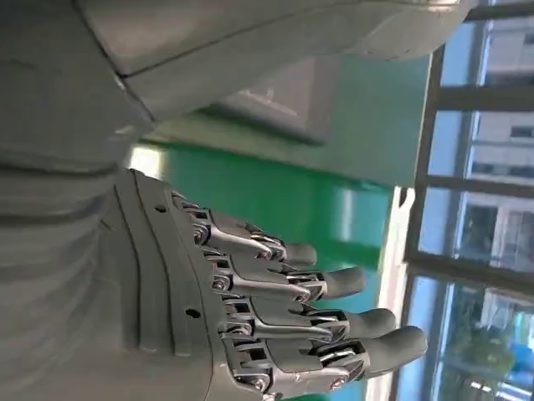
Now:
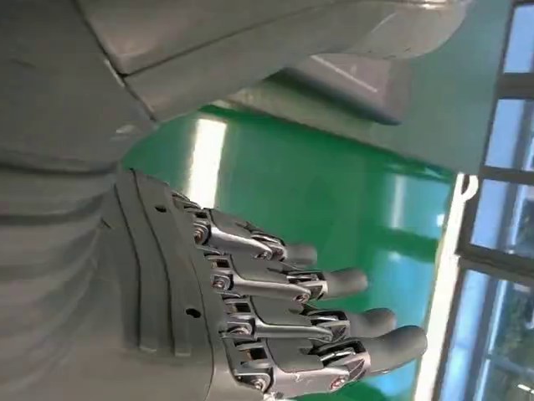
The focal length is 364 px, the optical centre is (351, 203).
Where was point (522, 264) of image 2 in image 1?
[468, 267]
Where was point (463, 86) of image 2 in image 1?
[392, 105]
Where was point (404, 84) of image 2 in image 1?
[328, 108]
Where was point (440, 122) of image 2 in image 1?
[371, 140]
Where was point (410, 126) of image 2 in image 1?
[340, 146]
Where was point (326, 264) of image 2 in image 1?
hidden
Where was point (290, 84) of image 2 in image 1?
[208, 113]
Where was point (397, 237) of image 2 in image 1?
[336, 252]
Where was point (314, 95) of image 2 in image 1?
[235, 123]
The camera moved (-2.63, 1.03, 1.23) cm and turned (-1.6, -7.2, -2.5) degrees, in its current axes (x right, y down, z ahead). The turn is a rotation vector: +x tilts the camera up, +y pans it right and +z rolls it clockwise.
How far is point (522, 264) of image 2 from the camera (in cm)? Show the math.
Same point in image 1: (468, 267)
Lens distortion: small
Corrected for the turn = (468, 267) rotated by (1.6, 7.2, 2.5) degrees = (517, 266)
Disparity in x = 517 - 522 = -5 px, too small to triangulate
Depth by eye ~ 244.2 cm
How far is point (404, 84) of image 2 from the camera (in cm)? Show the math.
Same point in image 1: (328, 108)
Lens distortion: small
Corrected for the turn = (328, 108) rotated by (1.6, 7.2, 2.5) degrees = (378, 97)
Disparity in x = 378 - 404 = -26 px
Pixels from centre = 378 - 351 = 27 px
Depth = (focal length * move right - pixels from centre * move ahead) / disparity = (364 * (-2.63) - 27 * 1.23) / (-26) = (-957.32 - 33.21) / (-26) = -990.53 / (-26) = 38.1 cm
